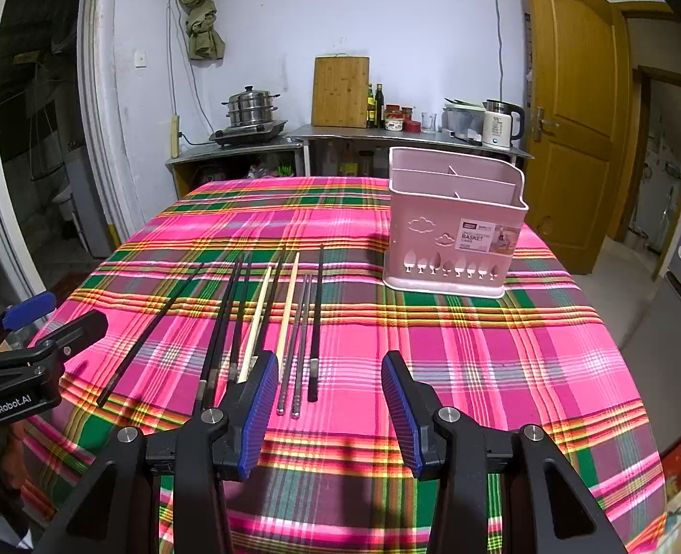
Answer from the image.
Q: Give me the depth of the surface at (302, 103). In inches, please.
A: It's 60in away.
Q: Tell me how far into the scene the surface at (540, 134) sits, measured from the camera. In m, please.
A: It's 1.13m away.
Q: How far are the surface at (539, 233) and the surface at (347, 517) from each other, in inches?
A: That's roughly 71in.
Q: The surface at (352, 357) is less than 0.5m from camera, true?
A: yes
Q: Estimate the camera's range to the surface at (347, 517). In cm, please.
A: 14cm, roughly.
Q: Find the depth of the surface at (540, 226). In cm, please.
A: 142cm, roughly.
